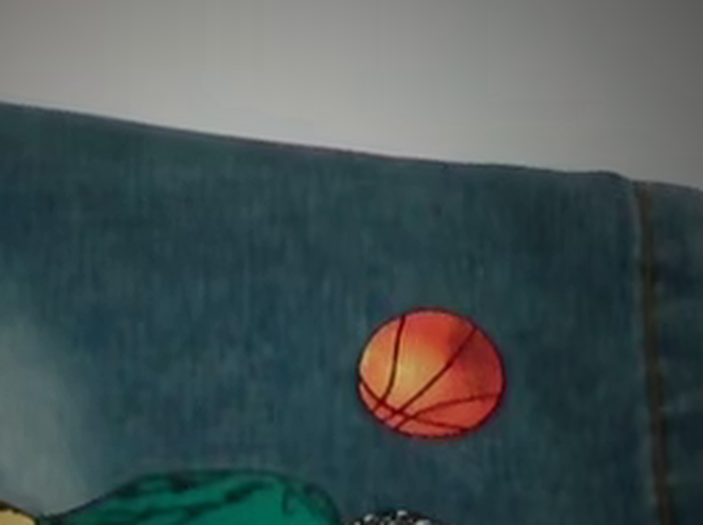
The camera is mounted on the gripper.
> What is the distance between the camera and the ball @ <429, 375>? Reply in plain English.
It's roughly 29.1 cm from the lens.
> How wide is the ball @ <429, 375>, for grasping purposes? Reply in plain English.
Roughly 2.7 cm.
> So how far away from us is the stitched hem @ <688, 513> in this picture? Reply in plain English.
27.6 cm or so.
